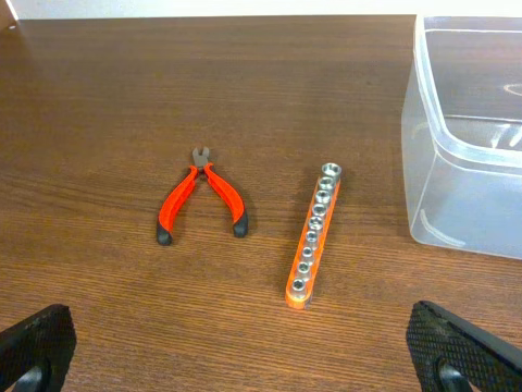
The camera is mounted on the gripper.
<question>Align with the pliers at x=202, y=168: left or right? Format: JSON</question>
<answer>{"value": "left"}</answer>
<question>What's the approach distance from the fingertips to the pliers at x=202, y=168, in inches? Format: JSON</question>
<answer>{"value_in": 9}</answer>
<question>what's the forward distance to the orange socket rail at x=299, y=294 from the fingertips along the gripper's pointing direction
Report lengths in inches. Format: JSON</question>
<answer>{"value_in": 4}</answer>
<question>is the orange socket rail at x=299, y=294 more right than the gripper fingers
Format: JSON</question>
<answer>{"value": true}</answer>
